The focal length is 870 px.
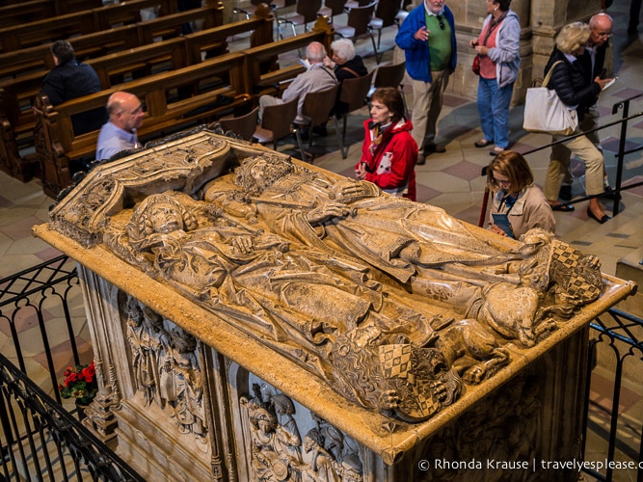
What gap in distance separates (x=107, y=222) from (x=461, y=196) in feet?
11.1

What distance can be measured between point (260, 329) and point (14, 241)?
4.02m

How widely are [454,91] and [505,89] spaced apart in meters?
1.85

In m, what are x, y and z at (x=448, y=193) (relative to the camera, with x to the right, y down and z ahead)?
(1.01, -0.38, 6.88)

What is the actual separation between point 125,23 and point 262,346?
27.3 feet

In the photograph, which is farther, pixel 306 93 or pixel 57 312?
pixel 306 93

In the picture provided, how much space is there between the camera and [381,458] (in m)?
3.04

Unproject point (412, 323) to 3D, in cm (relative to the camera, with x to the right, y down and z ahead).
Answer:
(34, 31, 323)

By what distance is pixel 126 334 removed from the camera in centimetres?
430

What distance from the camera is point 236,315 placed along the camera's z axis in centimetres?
344

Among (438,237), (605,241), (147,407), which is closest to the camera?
(438,237)

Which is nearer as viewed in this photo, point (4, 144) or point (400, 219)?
point (400, 219)

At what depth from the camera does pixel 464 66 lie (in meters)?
8.79

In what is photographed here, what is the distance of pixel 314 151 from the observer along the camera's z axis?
26.1ft

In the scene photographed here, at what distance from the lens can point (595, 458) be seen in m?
4.47

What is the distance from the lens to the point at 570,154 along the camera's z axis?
621 centimetres

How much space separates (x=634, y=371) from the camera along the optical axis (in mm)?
5002

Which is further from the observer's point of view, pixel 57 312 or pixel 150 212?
pixel 57 312

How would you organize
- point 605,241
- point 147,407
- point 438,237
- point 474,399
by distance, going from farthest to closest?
1. point 605,241
2. point 147,407
3. point 438,237
4. point 474,399

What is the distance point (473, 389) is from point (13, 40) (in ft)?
25.1

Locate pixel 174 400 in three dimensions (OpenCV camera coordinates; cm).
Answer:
(-71, 77, 421)

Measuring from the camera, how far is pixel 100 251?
13.4 ft

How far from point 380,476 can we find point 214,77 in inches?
285
